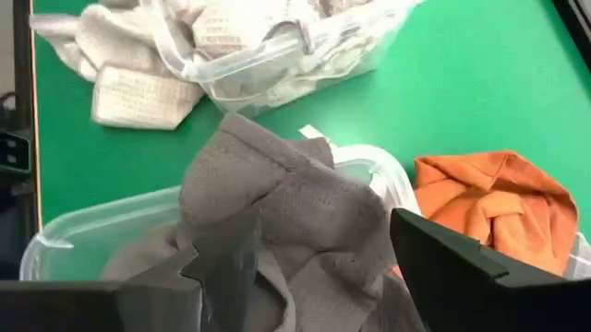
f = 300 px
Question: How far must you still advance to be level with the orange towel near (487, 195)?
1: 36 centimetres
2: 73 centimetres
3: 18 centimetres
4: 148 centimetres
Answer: 3

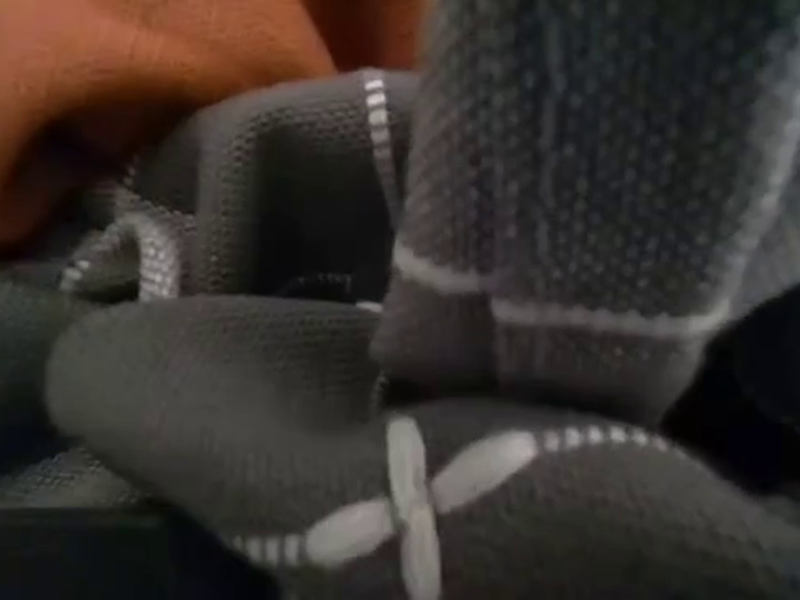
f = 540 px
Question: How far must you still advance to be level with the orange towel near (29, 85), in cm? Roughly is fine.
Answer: 1 centimetre

